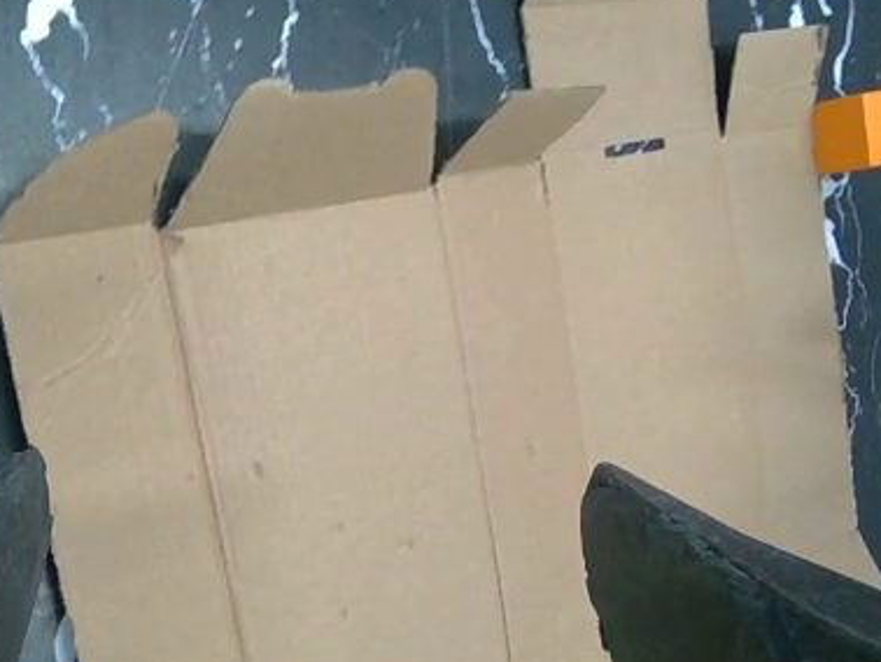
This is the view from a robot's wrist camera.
Which way, left or right, would I slide the gripper in a photo edit to move it away from the small orange block at pixel x=863, y=131? Left
To push the small orange block at pixel x=863, y=131 away from the gripper, which side of it should your hand go on, left or right, as seen from the camera? Left
